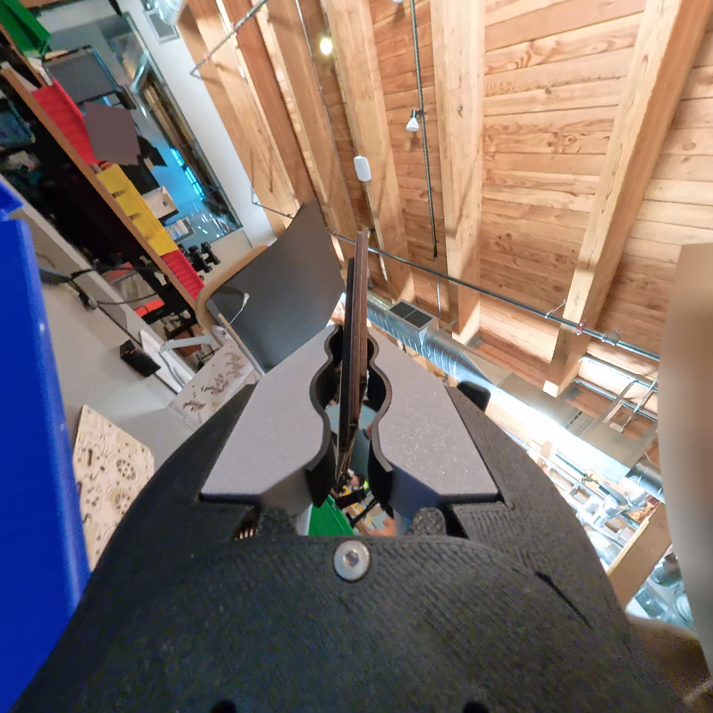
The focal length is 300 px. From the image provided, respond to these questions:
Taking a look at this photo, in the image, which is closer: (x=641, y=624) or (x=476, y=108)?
(x=641, y=624)

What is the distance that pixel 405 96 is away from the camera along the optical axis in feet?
9.648

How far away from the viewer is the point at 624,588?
7.327 ft

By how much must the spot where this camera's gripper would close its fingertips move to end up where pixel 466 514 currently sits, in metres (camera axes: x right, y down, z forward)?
(0.022, 0.047, -0.092)

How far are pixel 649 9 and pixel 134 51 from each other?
674.3 centimetres

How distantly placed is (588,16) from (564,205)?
1.045m

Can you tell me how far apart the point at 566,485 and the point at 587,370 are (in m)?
2.169

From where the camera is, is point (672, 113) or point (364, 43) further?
point (364, 43)

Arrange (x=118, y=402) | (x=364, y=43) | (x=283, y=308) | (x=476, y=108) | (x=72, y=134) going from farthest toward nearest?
(x=364, y=43) > (x=476, y=108) > (x=72, y=134) > (x=283, y=308) > (x=118, y=402)

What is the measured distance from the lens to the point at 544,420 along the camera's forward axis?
8.983 ft

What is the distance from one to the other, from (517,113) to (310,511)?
300.6cm

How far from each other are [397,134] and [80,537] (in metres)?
4.092

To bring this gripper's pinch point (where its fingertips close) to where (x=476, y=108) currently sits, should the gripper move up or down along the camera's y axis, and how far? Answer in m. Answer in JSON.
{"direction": "up", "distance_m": 1.969}

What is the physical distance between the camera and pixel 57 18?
13.229 ft

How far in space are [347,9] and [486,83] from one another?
146.3 centimetres

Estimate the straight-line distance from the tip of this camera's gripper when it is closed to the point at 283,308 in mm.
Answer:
587

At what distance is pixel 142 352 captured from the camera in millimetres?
473

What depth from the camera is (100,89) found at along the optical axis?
73.20 inches

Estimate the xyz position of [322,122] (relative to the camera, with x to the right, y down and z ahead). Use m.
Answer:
(-0.464, -3.163, 4.041)

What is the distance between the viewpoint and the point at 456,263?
3197mm

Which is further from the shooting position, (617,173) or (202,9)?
(202,9)

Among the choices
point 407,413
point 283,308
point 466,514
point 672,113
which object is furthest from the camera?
point 672,113

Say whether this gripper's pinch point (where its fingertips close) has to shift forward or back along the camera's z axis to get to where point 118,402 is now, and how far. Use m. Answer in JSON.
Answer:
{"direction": "forward", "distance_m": 0.214}

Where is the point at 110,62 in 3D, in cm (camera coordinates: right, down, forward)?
(-383.1, -457.5, 465.1)

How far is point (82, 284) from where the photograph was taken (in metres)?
0.508

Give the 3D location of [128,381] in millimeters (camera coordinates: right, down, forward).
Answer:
(-331, 36, 434)

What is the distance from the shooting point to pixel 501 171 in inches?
102.71
